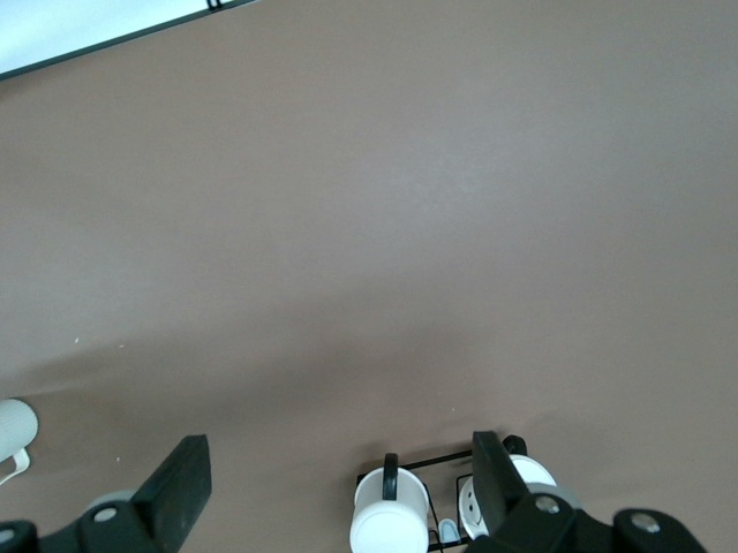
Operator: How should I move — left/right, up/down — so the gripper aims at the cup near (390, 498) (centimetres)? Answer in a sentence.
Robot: Relative to where the gripper currently aims, the cup near (390, 498) lies 3.5cm right and 22.7cm down.
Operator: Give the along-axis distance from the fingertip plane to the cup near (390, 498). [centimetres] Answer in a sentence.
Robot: Moving straight along its axis, the tool tip reaches the level of the cup near (390, 498) after 31.4cm.
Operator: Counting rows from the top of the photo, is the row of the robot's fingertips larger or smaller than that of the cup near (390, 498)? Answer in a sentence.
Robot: The row number is smaller for the robot's fingertips.
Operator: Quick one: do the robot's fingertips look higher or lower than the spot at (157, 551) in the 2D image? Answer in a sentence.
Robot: In the 2D image, the robot's fingertips appear higher than the spot at (157, 551).
